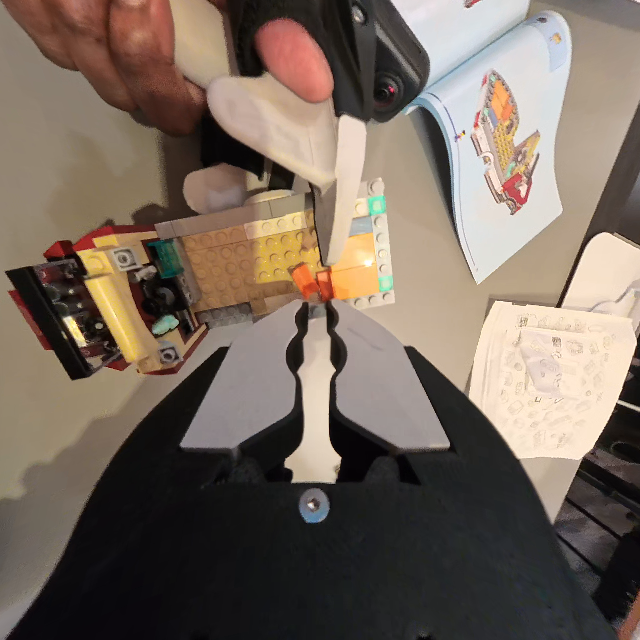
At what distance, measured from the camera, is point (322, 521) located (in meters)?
0.05

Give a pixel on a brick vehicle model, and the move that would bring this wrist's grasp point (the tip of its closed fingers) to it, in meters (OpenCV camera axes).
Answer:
[221,263], offset (-0.049, -0.020, -0.009)

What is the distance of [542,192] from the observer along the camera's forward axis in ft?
0.89

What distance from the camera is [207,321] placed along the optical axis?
14.9cm

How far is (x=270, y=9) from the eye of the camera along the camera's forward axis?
8.9 cm

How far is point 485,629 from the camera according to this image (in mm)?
37

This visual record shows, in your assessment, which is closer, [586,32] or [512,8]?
[512,8]

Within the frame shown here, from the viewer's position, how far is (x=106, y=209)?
6.78 inches

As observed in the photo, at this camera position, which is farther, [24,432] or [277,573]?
[24,432]

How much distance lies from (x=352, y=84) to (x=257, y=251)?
0.08 m

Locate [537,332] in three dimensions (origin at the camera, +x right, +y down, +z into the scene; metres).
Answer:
(0.243, 0.014, 0.299)

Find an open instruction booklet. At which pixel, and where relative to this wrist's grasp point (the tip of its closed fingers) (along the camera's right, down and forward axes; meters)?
(502,138), offset (0.150, -0.139, 0.074)

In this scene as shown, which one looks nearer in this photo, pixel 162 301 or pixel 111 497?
pixel 111 497

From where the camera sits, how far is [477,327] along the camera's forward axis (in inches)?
11.47

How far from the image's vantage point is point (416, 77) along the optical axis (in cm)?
16.9

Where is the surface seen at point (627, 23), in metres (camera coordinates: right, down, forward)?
(0.295, -0.285, 0.258)

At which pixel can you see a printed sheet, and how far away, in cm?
[554,381], 27.1 cm

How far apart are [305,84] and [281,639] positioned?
0.471 feet

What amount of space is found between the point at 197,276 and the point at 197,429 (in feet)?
0.29

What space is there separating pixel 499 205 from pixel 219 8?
259mm
